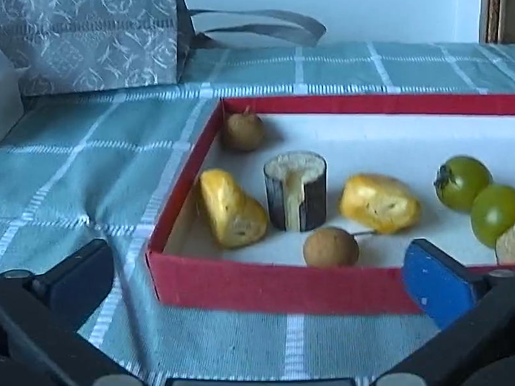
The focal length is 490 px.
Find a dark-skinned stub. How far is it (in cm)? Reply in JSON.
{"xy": [295, 190], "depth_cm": 25.6}
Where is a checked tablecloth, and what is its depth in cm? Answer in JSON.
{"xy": [59, 177], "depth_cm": 33.7}
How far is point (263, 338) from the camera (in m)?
0.202
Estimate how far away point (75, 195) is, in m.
0.309
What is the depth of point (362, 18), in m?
0.751
